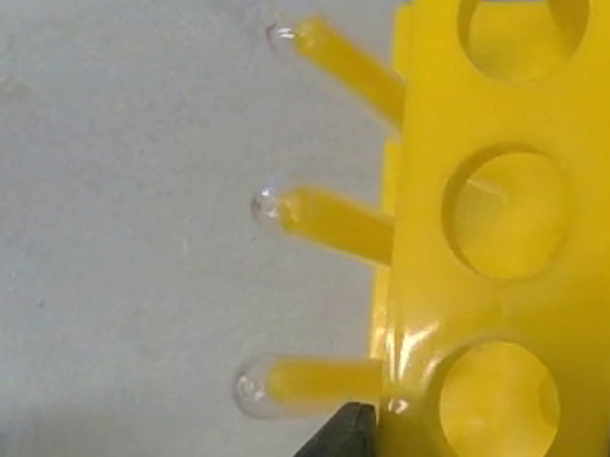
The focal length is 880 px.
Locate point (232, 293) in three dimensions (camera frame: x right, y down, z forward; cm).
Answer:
(-1.9, 1.8, 25.1)

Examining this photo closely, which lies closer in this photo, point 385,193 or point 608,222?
point 608,222

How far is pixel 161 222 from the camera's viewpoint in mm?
259

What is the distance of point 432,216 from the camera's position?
5.50 inches

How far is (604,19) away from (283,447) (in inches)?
5.98

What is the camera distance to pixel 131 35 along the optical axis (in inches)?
10.58

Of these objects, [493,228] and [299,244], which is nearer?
[493,228]

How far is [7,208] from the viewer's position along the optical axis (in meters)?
0.270

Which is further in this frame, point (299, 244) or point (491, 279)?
point (299, 244)

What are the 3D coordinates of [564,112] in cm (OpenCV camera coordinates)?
(4.0, -1.8, 13.4)

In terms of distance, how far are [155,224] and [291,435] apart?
0.070m

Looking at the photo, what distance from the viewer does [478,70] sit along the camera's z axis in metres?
0.140

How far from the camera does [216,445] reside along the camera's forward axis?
0.246 m

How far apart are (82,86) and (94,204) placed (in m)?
0.033

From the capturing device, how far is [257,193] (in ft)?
0.820

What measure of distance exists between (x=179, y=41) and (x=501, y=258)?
151 millimetres

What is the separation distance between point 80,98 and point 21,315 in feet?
0.206

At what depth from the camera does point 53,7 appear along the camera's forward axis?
0.903 ft

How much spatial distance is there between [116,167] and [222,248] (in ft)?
0.124

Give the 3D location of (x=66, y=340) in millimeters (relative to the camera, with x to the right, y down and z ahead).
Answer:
(-64, 32, 260)

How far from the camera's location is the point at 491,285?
13.5 cm
